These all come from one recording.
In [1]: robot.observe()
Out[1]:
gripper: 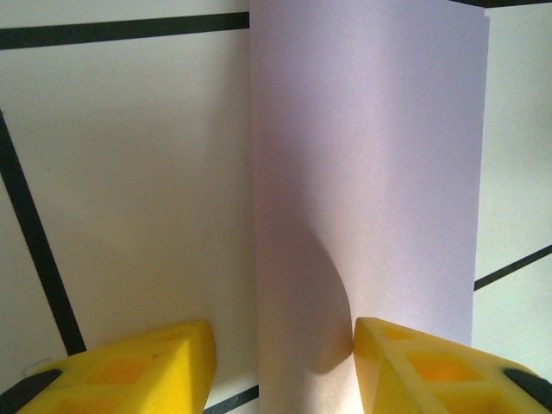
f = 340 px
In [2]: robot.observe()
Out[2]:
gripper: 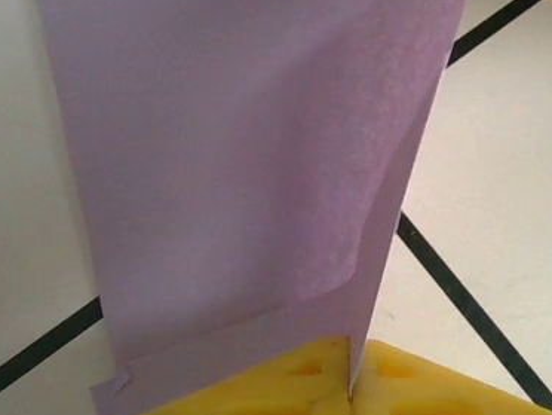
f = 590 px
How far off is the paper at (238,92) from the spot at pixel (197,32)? 18mm
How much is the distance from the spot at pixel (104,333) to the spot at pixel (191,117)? 46mm
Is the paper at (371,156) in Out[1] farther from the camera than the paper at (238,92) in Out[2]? no
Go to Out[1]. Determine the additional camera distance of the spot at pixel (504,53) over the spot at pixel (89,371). 57mm
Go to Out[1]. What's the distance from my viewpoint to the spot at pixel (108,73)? 76mm
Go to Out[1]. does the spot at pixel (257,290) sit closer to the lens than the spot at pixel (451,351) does no
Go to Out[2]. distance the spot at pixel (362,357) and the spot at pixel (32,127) 86mm
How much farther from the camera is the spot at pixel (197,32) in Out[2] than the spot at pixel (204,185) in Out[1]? 44mm
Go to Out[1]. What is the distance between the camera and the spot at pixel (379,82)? 103mm
